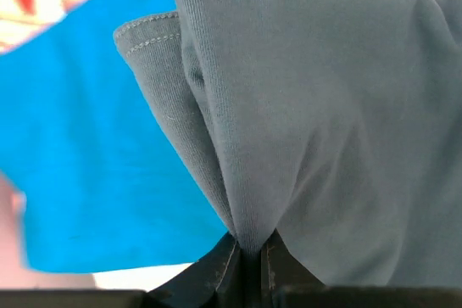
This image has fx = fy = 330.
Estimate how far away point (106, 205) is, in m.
0.242
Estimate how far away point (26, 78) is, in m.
0.255
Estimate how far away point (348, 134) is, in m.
0.170
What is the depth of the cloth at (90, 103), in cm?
23.3
